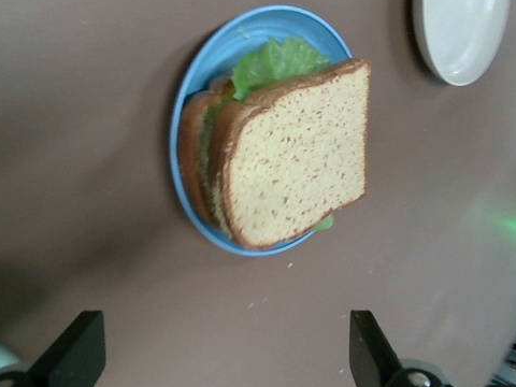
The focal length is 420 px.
fingertips to the blue plate located at [276, 22] ... 2.7 centimetres right; 15.6 centimetres up; 17.4 centimetres forward
